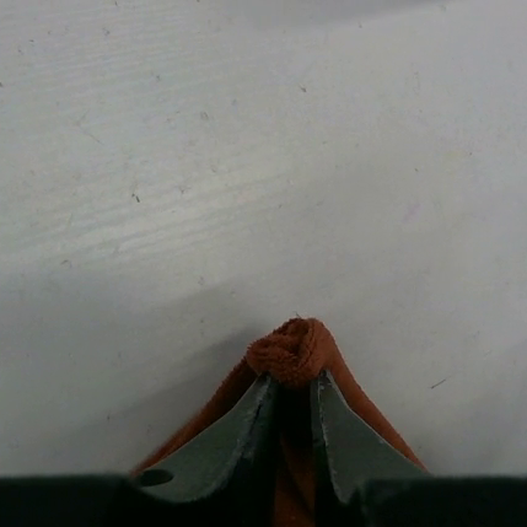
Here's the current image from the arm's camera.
How distant is the brown cloth near 291,347 from the gripper fingertips? Roughly is fine.
11 mm
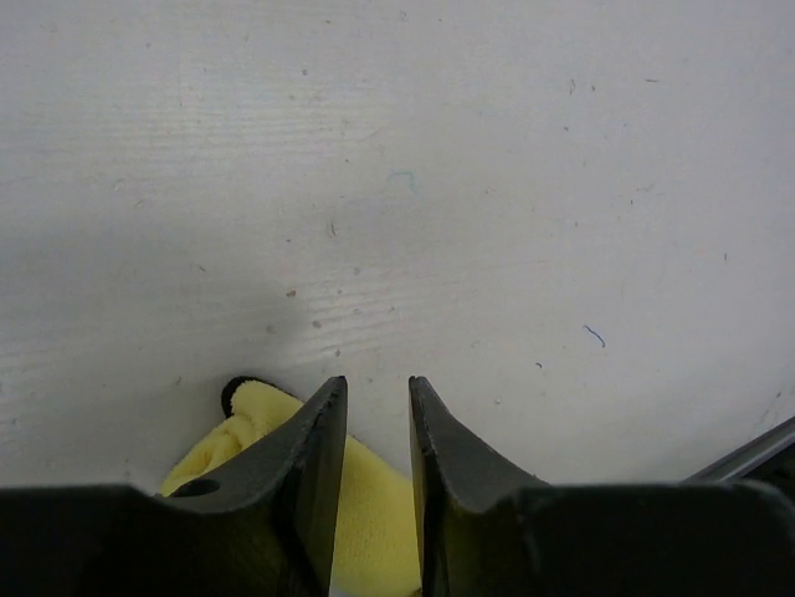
How distant is the yellow towel near 262,417 from the gripper fingertips?
A: 119 mm
B: 76 mm
C: 48 mm
C
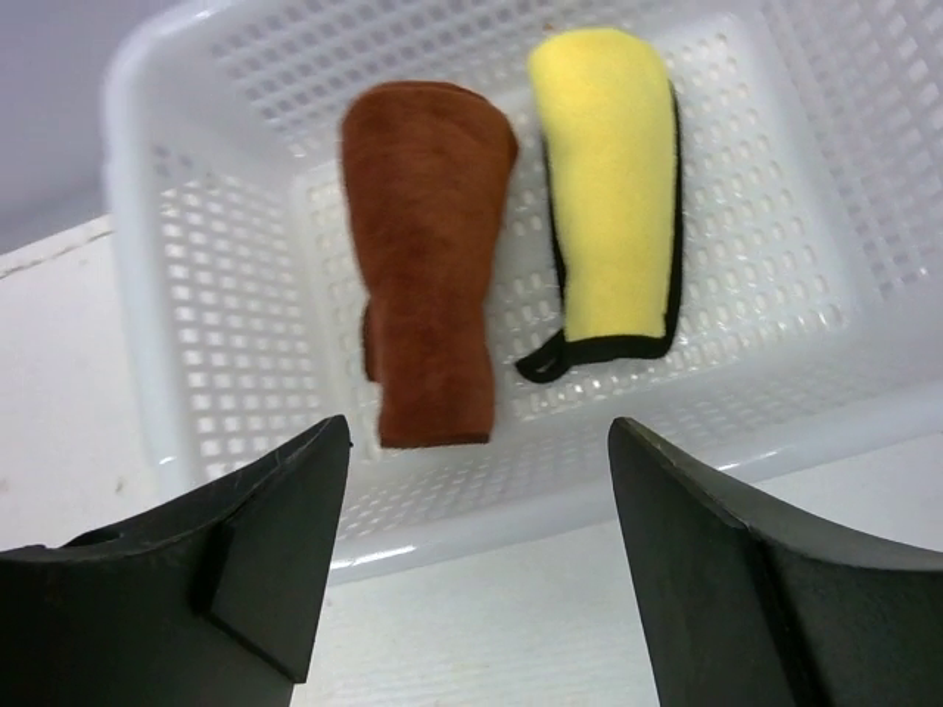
How distant is the rust-brown towel near 428,249 from the gripper fingertips?
A: 76 mm
B: 134 mm
B
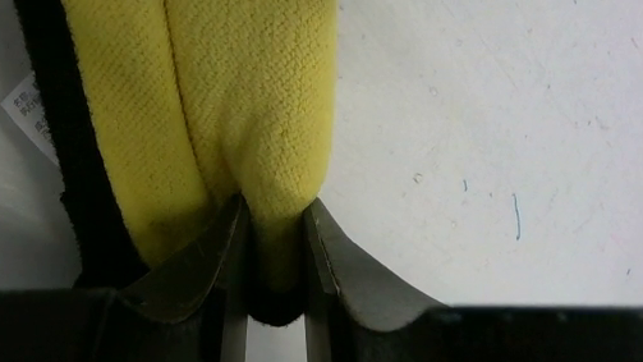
How distant is the bright yellow towel near 206,26 from the gripper fingertips?
A: 58 mm
B: 22 mm
C: 36 mm
D: 14 mm
A
